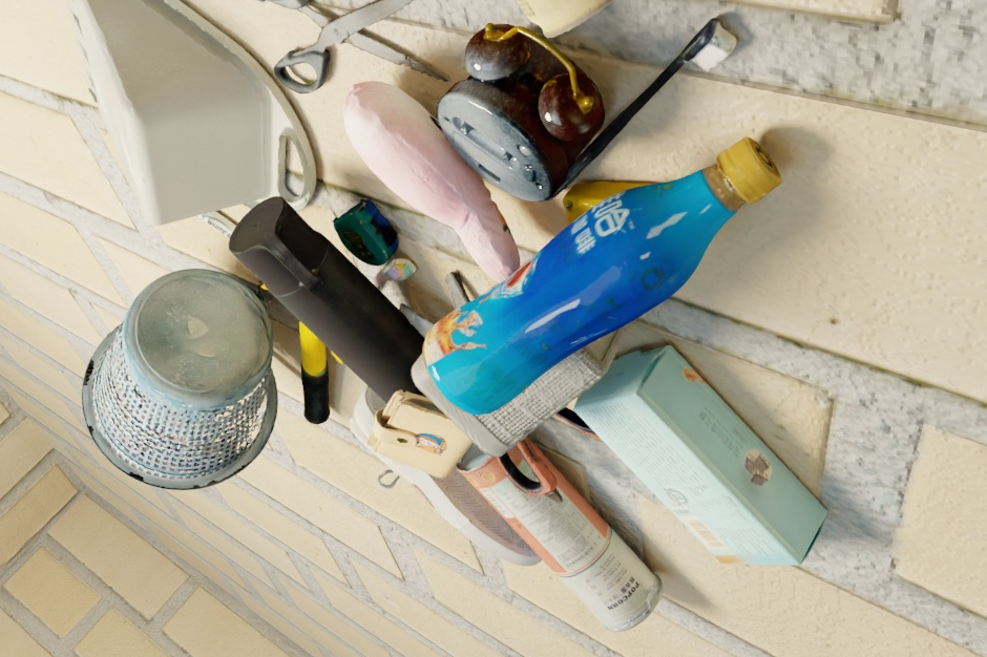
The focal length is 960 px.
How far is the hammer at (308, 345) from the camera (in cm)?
103.3
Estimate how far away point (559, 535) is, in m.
0.852
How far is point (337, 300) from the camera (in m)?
0.768
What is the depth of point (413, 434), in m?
0.830
